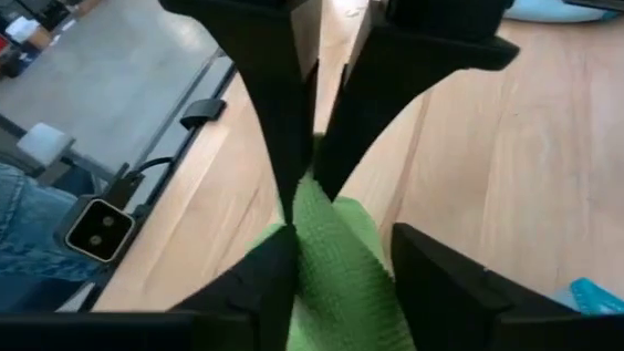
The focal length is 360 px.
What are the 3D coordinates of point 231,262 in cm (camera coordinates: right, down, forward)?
(-5.8, 6.3, 25.5)

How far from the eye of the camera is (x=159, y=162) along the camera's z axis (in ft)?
1.179

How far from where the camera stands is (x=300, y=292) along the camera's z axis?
0.098 m

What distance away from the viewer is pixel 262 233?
0.845ft

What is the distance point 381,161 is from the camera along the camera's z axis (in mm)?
249

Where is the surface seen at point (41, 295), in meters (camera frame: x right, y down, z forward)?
(-0.655, 0.289, 0.845)

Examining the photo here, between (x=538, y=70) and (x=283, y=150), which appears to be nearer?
(x=283, y=150)

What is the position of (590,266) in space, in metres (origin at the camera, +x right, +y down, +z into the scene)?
(0.126, 0.041, 0.162)

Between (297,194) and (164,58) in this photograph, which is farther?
(164,58)

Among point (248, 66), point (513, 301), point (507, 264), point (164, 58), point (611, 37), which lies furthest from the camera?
point (164, 58)

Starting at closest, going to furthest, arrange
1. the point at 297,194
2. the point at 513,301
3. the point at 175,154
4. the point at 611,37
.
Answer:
the point at 513,301 → the point at 297,194 → the point at 611,37 → the point at 175,154

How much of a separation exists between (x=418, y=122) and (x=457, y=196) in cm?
6.8

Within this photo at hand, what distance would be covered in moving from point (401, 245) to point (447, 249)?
0.013 metres

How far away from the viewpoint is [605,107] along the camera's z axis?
0.202m

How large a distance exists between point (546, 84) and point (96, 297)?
1.224ft

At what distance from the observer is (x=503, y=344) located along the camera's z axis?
5.4 cm

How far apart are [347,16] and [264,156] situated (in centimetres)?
18.6

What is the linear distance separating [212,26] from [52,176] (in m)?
1.364

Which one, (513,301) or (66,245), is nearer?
(513,301)

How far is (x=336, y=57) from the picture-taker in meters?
0.344

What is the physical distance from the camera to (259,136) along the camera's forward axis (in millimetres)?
326

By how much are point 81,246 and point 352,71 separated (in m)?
0.292

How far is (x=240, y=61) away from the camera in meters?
0.087
